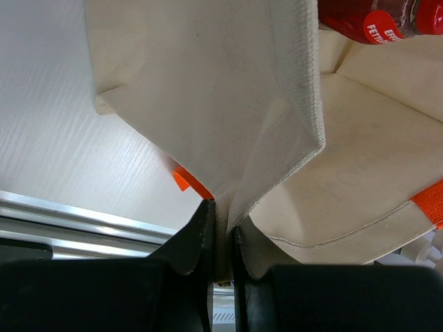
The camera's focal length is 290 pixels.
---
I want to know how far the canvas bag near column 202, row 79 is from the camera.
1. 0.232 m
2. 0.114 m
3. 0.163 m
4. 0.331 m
3
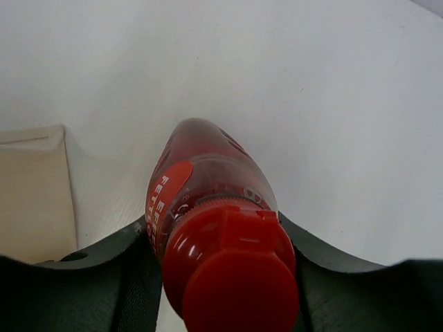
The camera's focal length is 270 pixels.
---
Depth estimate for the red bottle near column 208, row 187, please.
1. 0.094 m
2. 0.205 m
1
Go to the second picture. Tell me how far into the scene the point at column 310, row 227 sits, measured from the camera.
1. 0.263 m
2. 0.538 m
1
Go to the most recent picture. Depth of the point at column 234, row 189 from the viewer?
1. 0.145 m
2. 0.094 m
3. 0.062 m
2
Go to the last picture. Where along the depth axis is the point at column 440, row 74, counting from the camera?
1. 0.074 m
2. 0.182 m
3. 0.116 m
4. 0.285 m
4
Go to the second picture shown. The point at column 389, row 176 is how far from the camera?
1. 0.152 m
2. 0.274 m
2
